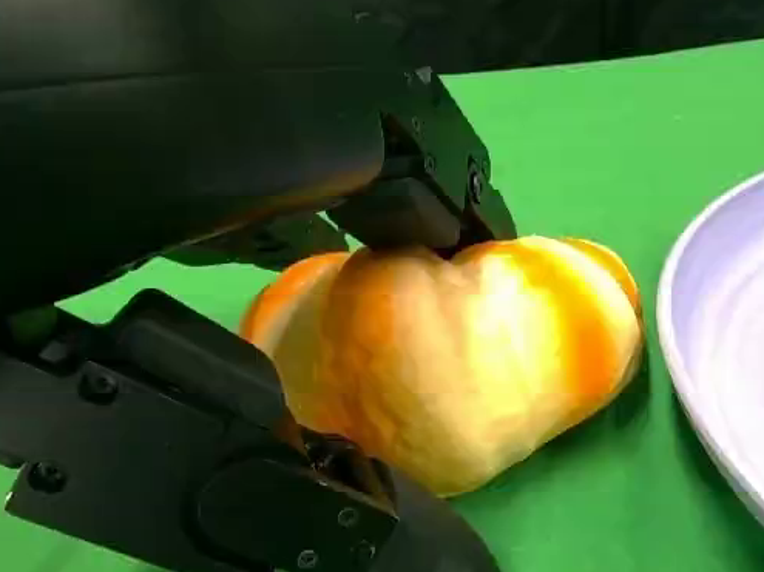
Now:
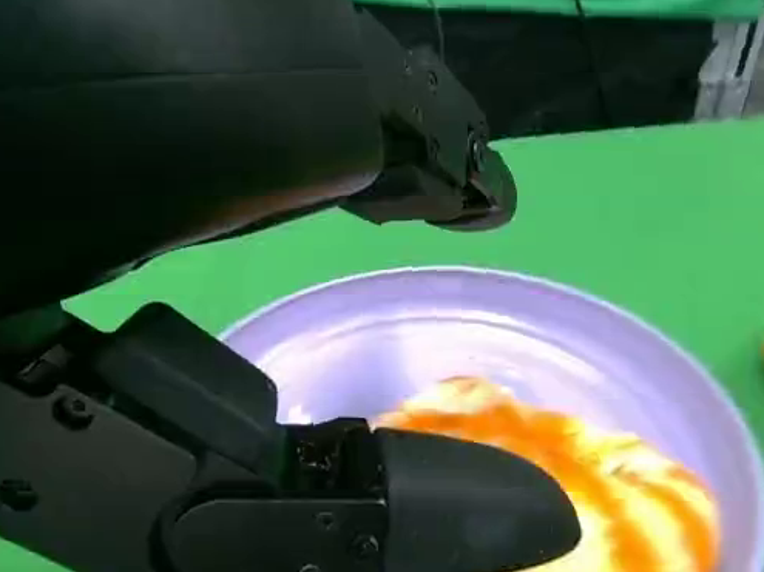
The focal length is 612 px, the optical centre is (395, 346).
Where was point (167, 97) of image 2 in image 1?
on the gripper
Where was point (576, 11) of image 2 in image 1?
out of view
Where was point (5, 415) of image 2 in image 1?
on the gripper
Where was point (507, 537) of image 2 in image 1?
on the gripper
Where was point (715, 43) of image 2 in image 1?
out of view
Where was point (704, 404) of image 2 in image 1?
out of view
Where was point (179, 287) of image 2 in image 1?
[599, 164]
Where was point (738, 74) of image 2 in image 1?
out of view
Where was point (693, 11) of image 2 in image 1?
out of view
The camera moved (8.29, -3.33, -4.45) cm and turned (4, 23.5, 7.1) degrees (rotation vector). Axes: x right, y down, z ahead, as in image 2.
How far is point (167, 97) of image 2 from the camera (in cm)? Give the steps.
Match in image 1: it moves with the camera, so can't triangulate
Estimated depth ≈ 6.0 cm
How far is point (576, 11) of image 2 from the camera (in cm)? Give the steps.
Match in image 1: out of view, so can't triangulate
Estimated depth ≈ 76.3 cm
